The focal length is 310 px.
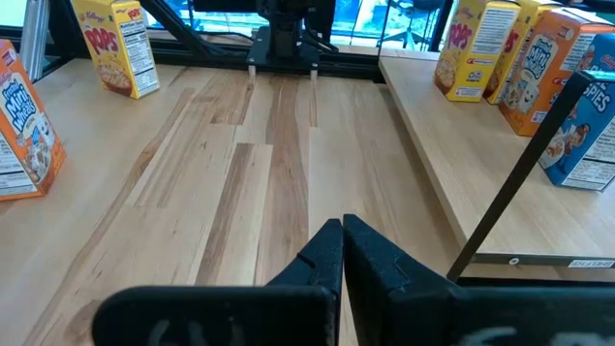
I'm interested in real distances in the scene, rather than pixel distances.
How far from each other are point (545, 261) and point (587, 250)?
35mm

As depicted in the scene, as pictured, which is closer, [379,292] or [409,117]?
[379,292]

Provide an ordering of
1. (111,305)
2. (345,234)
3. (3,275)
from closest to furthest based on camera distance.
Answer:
1. (111,305)
2. (345,234)
3. (3,275)

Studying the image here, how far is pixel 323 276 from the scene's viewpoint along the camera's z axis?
0.206ft

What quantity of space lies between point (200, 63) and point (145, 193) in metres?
0.32

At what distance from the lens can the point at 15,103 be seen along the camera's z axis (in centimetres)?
26.9

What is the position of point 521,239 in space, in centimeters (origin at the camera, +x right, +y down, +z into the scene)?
(16.8, 5.2, 24.1)

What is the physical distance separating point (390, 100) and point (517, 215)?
30.0cm

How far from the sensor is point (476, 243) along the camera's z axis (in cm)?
22.3

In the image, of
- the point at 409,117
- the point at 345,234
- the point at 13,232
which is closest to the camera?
the point at 345,234

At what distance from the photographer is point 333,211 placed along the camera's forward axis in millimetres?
313

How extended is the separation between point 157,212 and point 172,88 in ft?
0.86

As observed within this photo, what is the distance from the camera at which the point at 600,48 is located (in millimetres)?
265

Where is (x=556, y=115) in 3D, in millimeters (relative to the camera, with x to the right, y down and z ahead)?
(127, -29, 156)

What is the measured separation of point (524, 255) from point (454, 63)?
273 mm

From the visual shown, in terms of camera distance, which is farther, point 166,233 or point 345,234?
point 166,233

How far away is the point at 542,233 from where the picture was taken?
0.25 meters

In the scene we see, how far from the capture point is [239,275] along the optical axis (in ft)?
0.82

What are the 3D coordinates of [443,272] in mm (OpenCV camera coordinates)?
(117, 86, 266)

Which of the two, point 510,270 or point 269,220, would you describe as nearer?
point 510,270

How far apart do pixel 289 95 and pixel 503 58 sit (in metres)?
0.30

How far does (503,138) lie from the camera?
35.7 cm

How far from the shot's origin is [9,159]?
0.27 metres
